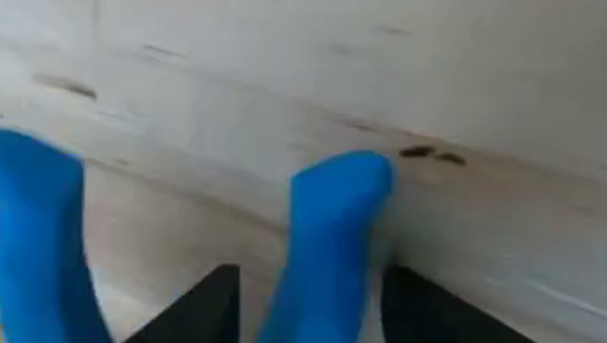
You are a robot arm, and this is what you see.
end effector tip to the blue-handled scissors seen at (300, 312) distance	0.5 inches
